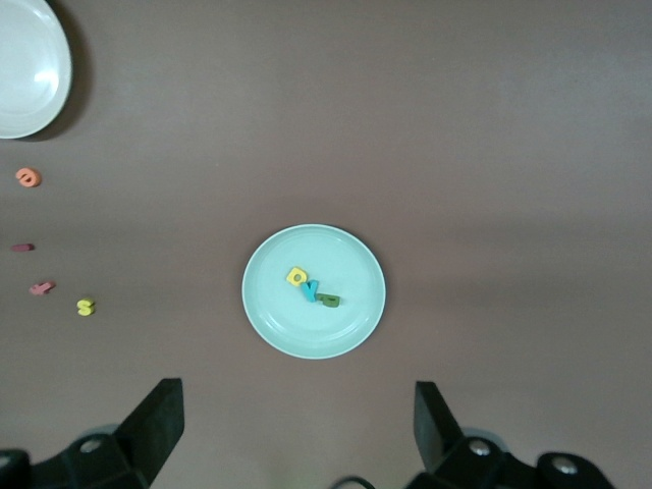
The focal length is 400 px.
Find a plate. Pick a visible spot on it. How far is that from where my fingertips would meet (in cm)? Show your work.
Where the fingertips would meet: pixel (302, 389), depth: about 16.4 cm
Plate: pixel (302, 328), depth: about 58.3 cm
Forward = object depth - fingertip depth = 58.3 - 16.4 = 41.9 cm
Right of the fingertips: about -2.8 cm
Down from the fingertips: about 6.2 cm
Straight-line distance = sqrt(forward^2 + right^2 + down^2) = sqrt(41.9^2 + (-2.8)^2 + 6.2^2) = 42.4 cm
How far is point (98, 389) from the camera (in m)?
0.633
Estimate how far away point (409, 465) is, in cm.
63.9
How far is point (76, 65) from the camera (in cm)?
51.1
